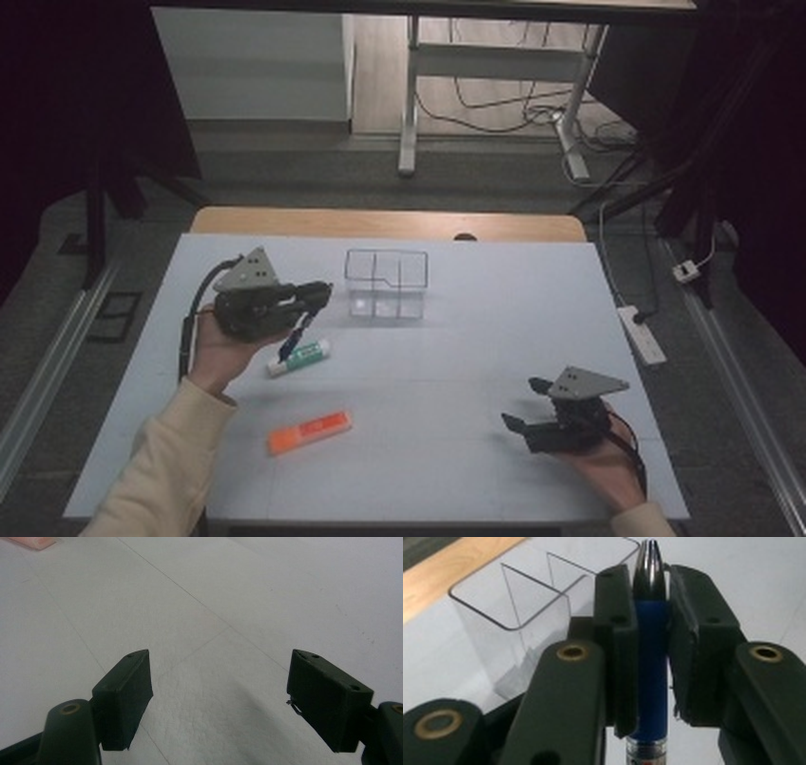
### In this picture, how far from the camera is the blue pen seen at (650,686) (metres)?
0.107

### Camera-to-spot at (497,619) range (metres)?
0.272

### How far into the scene is the spot at (798,684), counting from the camera (metres)?
0.067

### What distance is there between the blue pen seen at (650,686) and the spot at (457,572) (metres)?
0.393

### Judging from the image, how far is the spot at (626,613) from the spot at (798,684) (metres)?
0.039

### How far is the spot at (497,619) away from the spot at (528,717) (metres)?
0.222

### The spot at (528,717) is how far from the camera (metres)?
0.062

### distance from camera to the spot at (457,572) (metres)?
0.439

